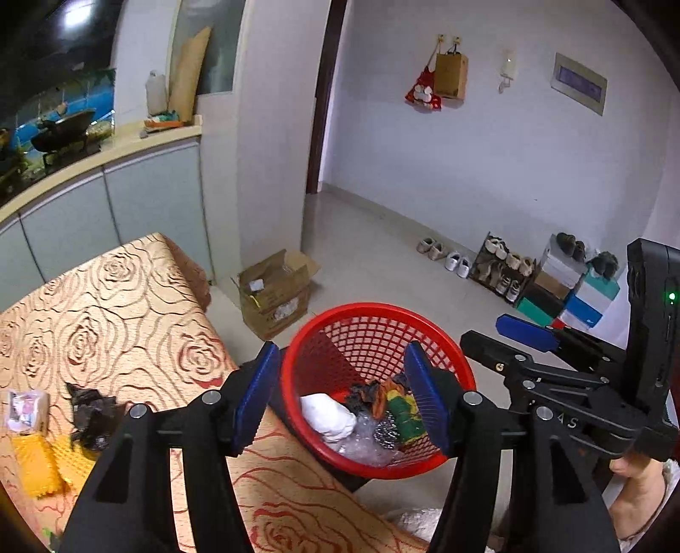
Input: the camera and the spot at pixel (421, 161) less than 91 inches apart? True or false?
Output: True.
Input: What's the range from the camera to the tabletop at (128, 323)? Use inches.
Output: About 8.9 inches from the camera.
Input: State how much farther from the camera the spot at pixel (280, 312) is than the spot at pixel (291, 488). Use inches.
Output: Roughly 34.3 inches farther from the camera.
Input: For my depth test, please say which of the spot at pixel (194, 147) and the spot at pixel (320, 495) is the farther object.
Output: The spot at pixel (194, 147), I'd say.
